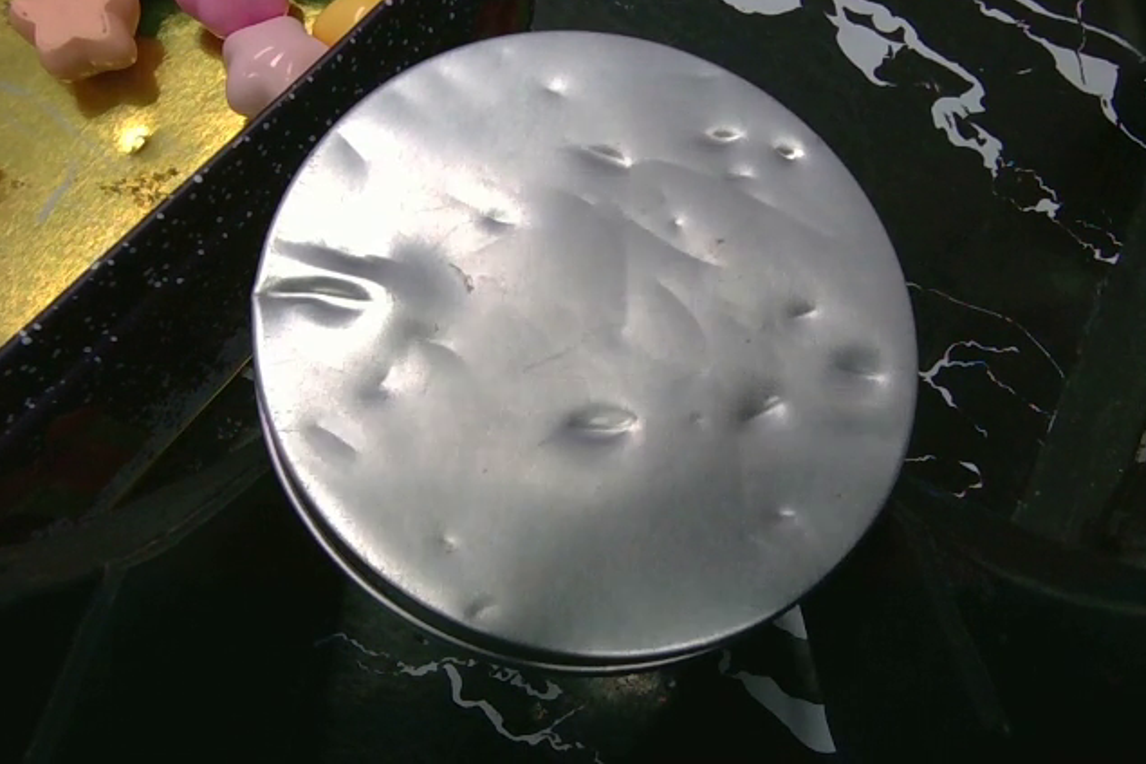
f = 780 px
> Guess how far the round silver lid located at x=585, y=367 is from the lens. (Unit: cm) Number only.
9
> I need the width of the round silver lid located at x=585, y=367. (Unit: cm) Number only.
8
